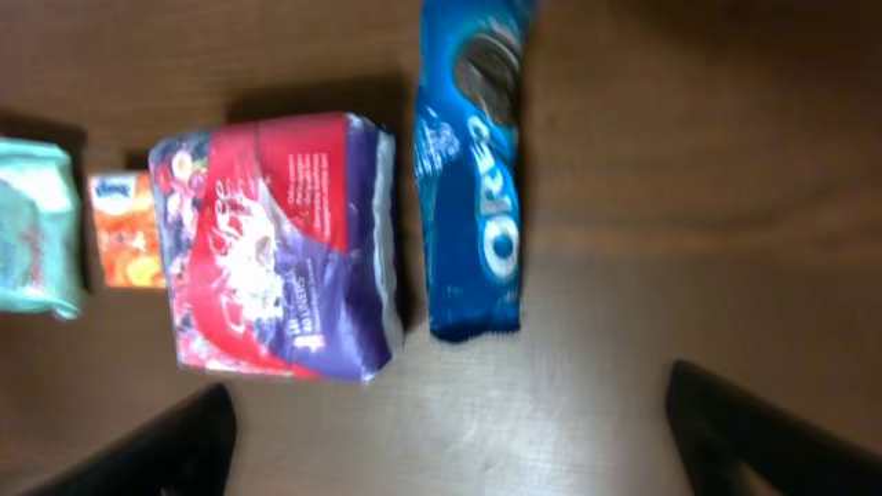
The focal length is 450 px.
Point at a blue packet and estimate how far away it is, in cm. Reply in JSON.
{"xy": [473, 28], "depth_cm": 20.1}
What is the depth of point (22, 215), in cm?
29.8
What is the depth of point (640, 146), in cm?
22.0
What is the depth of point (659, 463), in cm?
24.2
